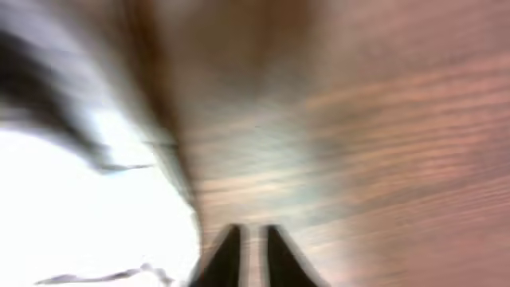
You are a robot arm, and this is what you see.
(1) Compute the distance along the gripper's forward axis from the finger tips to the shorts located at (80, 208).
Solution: About 2.3 inches
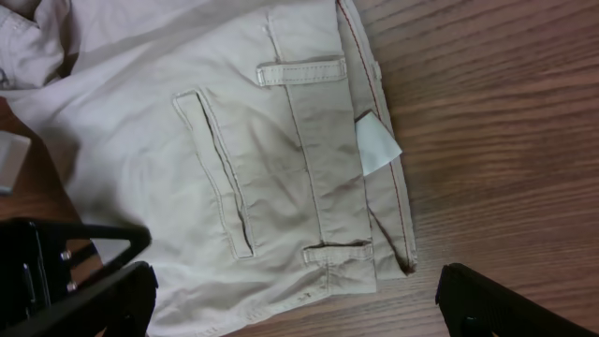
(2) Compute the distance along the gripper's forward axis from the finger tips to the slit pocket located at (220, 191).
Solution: About 5.8 inches
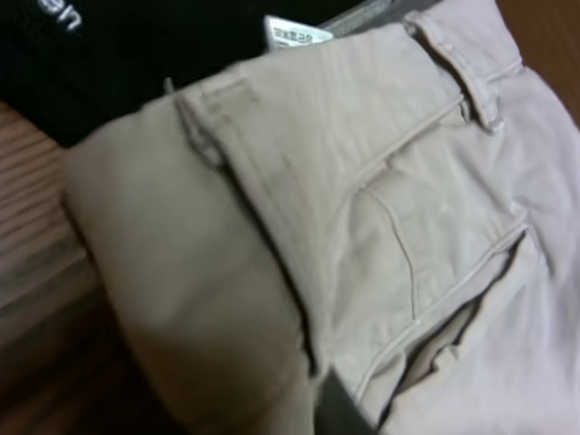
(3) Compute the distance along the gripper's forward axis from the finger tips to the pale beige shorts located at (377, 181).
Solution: About 2.6 inches
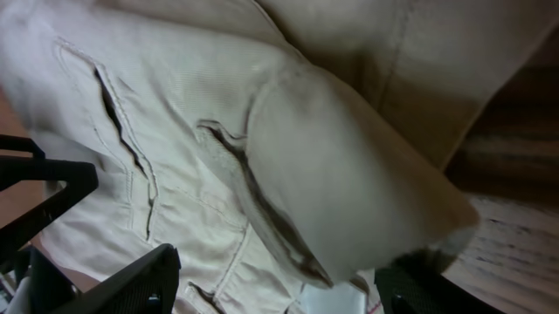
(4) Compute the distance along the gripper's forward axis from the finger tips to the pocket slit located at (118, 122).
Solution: About 2.8 inches
